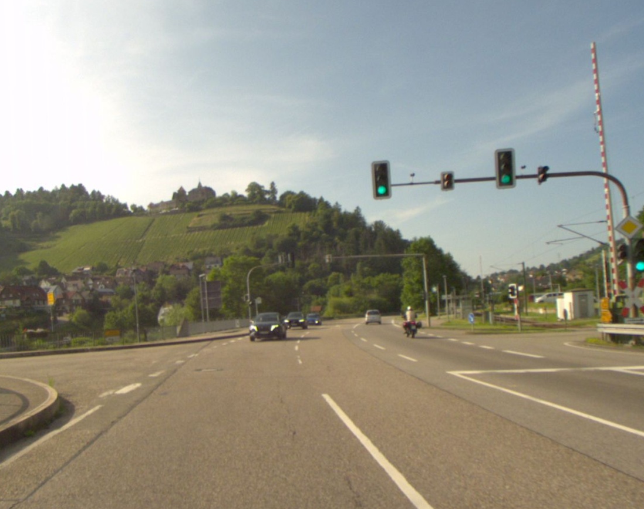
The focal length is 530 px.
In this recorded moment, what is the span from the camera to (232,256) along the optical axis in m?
71.6

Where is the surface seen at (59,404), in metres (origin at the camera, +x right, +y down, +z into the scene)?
(-5.16, 2.90, 9.48)

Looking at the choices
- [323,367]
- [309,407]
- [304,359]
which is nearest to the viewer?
[309,407]

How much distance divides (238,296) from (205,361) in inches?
2062

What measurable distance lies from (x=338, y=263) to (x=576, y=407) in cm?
3482

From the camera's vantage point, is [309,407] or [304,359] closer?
[309,407]

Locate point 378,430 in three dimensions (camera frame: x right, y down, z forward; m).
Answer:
(0.83, 2.77, 8.40)

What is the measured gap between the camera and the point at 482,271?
51740 mm

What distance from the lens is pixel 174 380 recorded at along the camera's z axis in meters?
13.0

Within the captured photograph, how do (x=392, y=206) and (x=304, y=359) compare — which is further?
(x=304, y=359)

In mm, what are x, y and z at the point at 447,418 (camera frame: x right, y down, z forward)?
(2053, 2819, 9355)

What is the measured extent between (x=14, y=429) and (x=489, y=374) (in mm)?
12959

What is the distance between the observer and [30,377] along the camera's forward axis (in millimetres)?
14117

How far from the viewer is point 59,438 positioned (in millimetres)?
6848

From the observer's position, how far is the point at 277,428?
27.7 ft

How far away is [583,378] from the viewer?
14549mm

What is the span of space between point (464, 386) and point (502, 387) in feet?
2.74

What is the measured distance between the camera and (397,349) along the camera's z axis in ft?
90.8

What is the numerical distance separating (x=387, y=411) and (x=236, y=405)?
3.09m

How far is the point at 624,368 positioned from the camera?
1713cm

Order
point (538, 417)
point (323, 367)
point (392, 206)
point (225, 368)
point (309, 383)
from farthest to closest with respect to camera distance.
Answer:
point (392, 206) → point (323, 367) → point (225, 368) → point (309, 383) → point (538, 417)

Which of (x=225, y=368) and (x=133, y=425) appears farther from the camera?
(x=225, y=368)

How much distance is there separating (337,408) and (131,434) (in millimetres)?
4348
